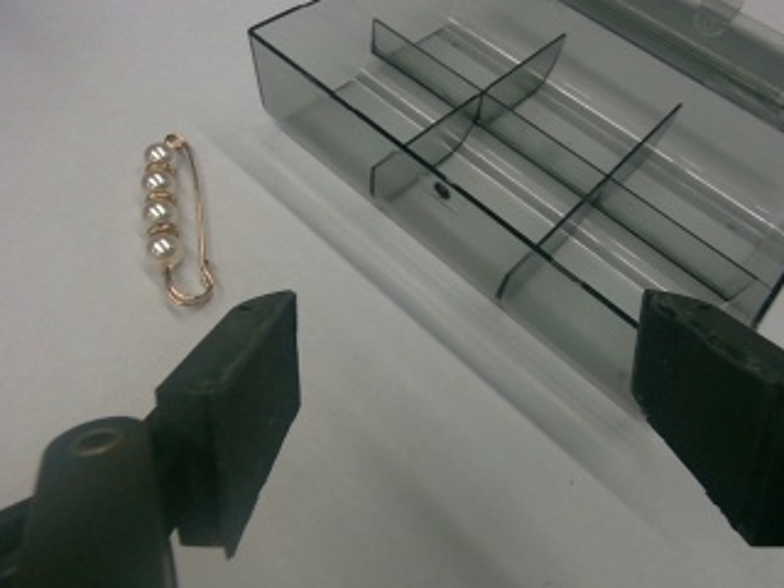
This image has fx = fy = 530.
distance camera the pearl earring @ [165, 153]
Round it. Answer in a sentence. The pearl earring @ [165, 153] appears at a camera distance of 20 centimeters.
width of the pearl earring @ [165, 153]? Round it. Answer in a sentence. Edge to edge, the pearl earring @ [165, 153] spans 2 centimeters.
